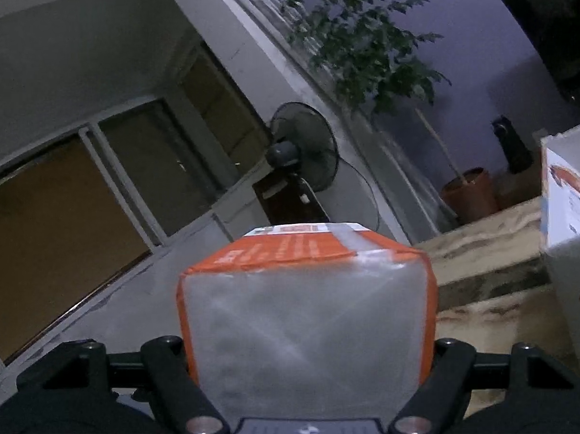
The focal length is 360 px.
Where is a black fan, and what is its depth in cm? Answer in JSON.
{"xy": [305, 151], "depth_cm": 165.6}
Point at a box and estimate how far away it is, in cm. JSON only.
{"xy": [305, 321], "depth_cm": 8.3}
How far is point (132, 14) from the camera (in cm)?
201.7
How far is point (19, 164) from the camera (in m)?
2.176
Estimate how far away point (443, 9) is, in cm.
139.6
